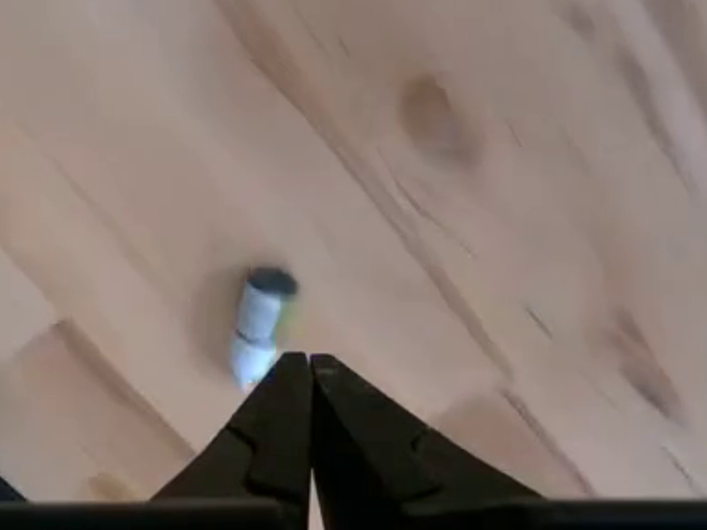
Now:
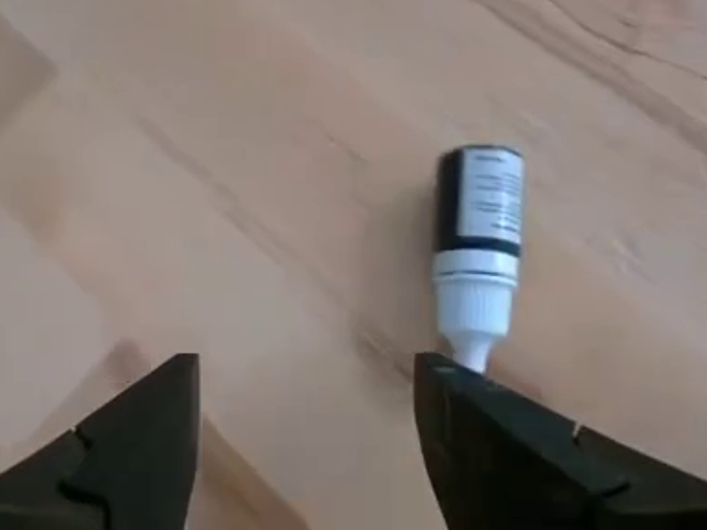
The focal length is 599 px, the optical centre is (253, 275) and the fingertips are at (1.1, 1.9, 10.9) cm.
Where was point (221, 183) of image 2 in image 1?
[125, 232]
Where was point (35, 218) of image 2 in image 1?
out of view
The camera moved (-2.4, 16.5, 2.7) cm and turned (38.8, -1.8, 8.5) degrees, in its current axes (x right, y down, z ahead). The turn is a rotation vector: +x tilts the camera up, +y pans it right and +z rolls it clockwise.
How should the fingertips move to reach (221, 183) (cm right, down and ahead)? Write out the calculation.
In image 1: (125, 232)
Lens distortion: small
Corrected for the turn = (125, 232) rotated by (-38.8, 1.8, -8.5) degrees = (148, 712)
Parallax in y = 712 - 183 = 529 px
Pixels from centre = 712 - 275 = 437 px
Depth = (focal length * move down - pixels from centre * move ahead) / parallax = (599 * 16.5 - 437 * 2.7) / 529 = (9883.5 - 1179.9) / 529 = 8703.6 / 529 = 16.5 cm
Right of the camera = (x - centre x) * depth / focal length = (221 - 253) * 16.5 / 599 = -0.9 cm
Down from the camera = (y - centre y) * depth / focal length = (183 - 275) * 16.5 / 599 = -2.5 cm
From the fingertips = (right, down, depth) - fingertips = (-0.9, -2.5, 16.5) - (1.1, 1.9, 10.9) = (-2.0, -4.4, 5.6) cm
Would the fingertips close on that exact spot? no
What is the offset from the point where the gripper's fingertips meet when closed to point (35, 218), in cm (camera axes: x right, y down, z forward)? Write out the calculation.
In image 1: out of view, so can't triangulate
Depth by eye: about 16.8 cm
Right of the camera = (x - centre x) * depth / focal length = (35 - 253) * 16.8 / 599 = -6.1 cm
Down from the camera = (y - centre y) * depth / focal length = (218 - 275) * 16.8 / 599 = -1.6 cm
From the fingertips = (right, down, depth) - fingertips = (-6.1, -1.6, 16.8) - (1.1, 1.9, 10.9) = (-7.2, -3.5, 5.9) cm
Would the fingertips close on that exact spot? no
